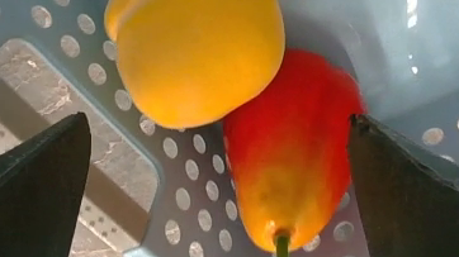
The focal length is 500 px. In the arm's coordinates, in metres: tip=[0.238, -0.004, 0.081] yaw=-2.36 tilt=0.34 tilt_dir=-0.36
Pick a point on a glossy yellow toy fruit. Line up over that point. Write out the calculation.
Glossy yellow toy fruit: pixel (193, 22)
Going straight down, the gripper lands at: (222, 97)
Error right in the image ≈ -0.010 m
Error up in the image ≈ 0.024 m
Image right, in the arm's axes = (cos(yaw), sin(yaw)) = (cos(-2.36), sin(-2.36)) = (-0.710, -0.704)
Image up, in the arm's axes = (-sin(yaw), cos(yaw)) = (0.704, -0.710)
Move = error right * image right + error up * image up = -0.010 * (-0.710, -0.704) + 0.024 * (0.704, -0.710) = (0.024, -0.010) m
Goal = tip + move = (0.238, -0.004) + (0.024, -0.010) = (0.262, -0.014) m
Length of the move = sqrt(0.024^2 + (-0.010)^2) = 0.026 m
Already lined up (within 0.02 m)? 0.026 >= 0.02, so no
